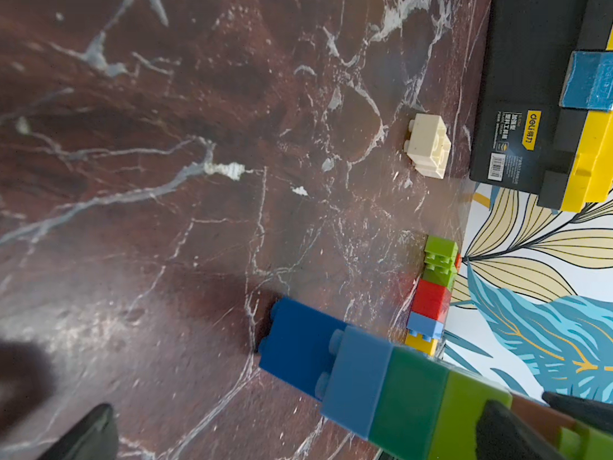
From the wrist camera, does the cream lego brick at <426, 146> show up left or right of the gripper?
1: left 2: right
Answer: 2
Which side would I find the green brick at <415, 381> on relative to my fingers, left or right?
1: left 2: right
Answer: 2
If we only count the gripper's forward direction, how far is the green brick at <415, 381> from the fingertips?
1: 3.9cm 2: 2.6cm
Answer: 2
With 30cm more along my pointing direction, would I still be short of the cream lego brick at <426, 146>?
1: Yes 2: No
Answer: 2
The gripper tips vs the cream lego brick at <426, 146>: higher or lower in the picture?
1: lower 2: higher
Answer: 1
